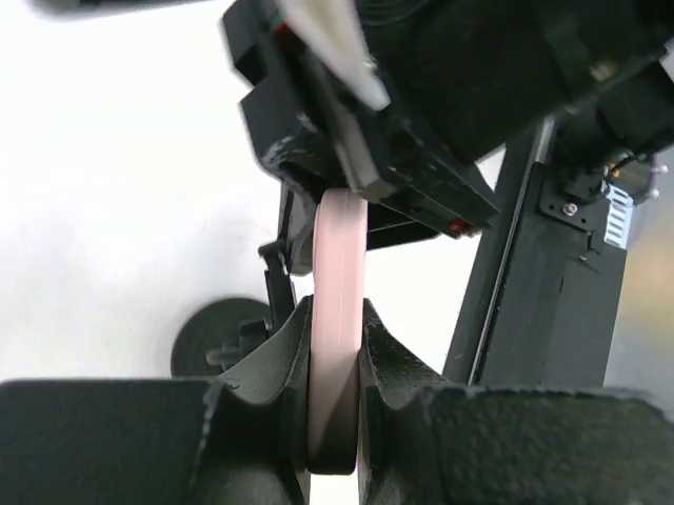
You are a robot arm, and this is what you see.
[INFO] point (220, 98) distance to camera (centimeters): 40.8
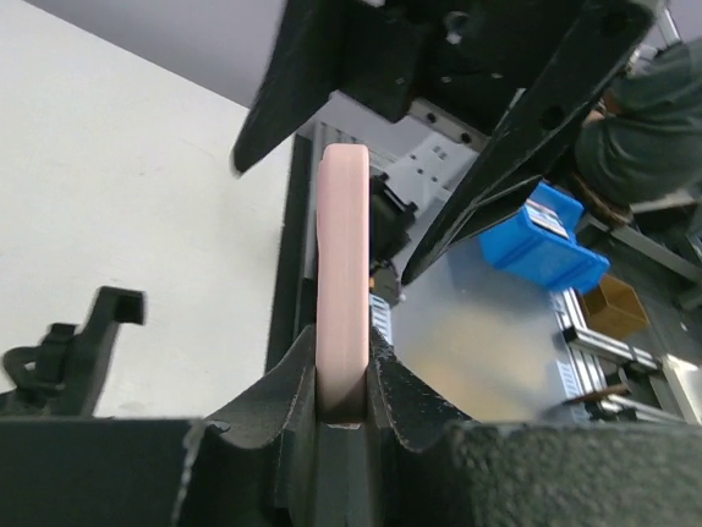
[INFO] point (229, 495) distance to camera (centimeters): 4.5
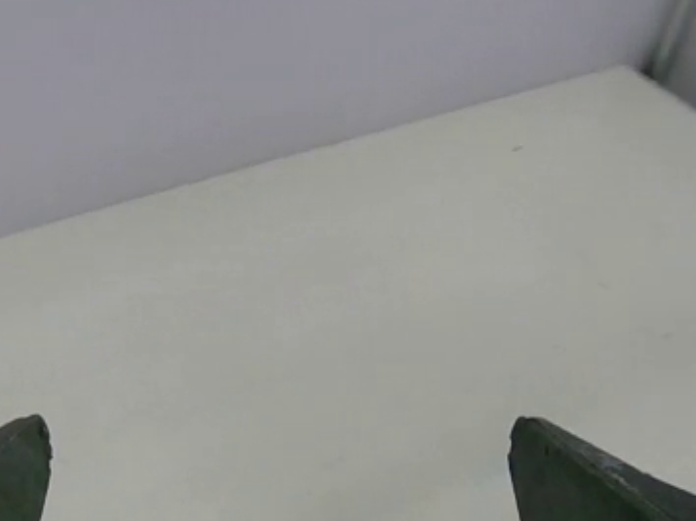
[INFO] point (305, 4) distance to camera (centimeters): 69.7
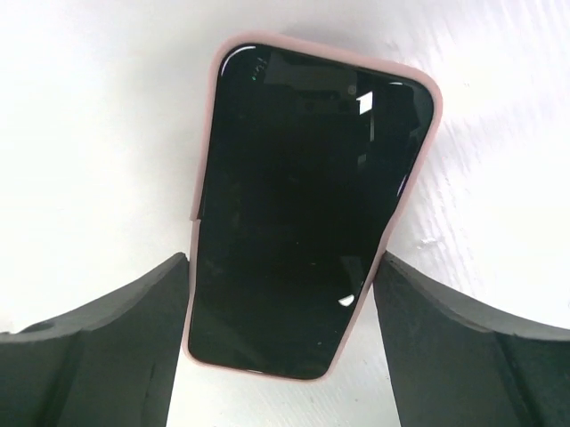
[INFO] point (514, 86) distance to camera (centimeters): 13.5
